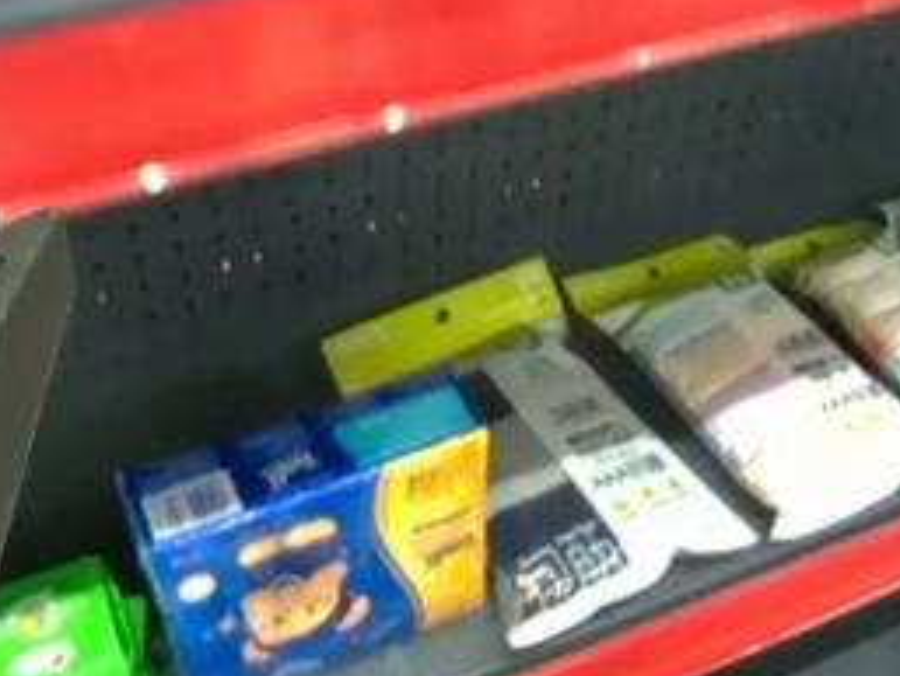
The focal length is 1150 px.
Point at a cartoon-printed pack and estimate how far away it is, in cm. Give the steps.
Pixel: (309, 523)
Edges: (156, 596), (486, 491)
Apparent size = √((486 − 156)² + (596 − 491)²) = 346 px
Real size ≈ 15.8 cm
Depth = focal length × real size ÷ apparent size = 1150 × 15.8 ÷ 346 = 52.5 cm
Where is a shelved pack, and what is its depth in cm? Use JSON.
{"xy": [597, 502], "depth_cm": 62.0}
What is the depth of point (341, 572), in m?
0.535
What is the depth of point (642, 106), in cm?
73.7
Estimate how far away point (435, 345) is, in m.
0.726
